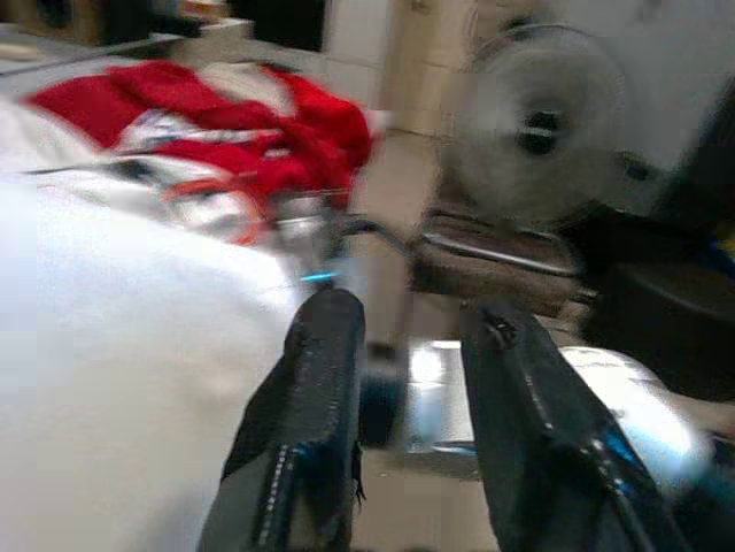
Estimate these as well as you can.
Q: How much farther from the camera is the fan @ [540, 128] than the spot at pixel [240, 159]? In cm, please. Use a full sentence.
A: The depth offset of the fan @ [540, 128] relative to the spot at pixel [240, 159] is 38.5 centimeters.
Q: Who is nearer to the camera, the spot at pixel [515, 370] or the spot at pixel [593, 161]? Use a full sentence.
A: The nearer to the camera, of the spot at pixel [515, 370] and the spot at pixel [593, 161], is the spot at pixel [515, 370].
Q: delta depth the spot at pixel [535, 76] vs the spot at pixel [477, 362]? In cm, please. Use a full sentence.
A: Relative to the camera, the spot at pixel [535, 76] is deeper than the spot at pixel [477, 362] by 78.9 centimeters.
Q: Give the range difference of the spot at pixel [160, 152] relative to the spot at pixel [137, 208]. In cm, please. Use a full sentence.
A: The front-to-back separation from the spot at pixel [137, 208] back to the spot at pixel [160, 152] is 11.3 centimeters.
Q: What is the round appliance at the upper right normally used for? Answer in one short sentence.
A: It is used to blow air and keep people cool.
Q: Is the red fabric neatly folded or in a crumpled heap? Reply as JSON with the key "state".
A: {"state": "crumpled heap"}
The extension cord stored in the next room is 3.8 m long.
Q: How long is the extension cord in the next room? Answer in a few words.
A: 3.8 m
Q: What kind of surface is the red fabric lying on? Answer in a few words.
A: A white surface, like a tabletop
